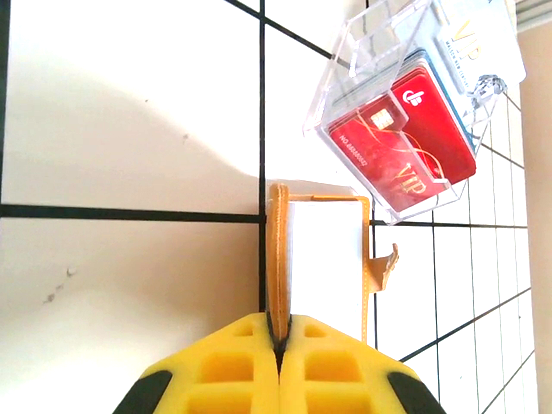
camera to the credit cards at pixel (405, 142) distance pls 187 millimetres
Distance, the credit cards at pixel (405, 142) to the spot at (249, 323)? 145 millimetres
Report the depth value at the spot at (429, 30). 193 millimetres
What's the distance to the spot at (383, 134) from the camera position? 184 millimetres
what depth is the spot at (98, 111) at 114 millimetres
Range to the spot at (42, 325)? 100 millimetres
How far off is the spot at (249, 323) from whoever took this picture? 84 millimetres
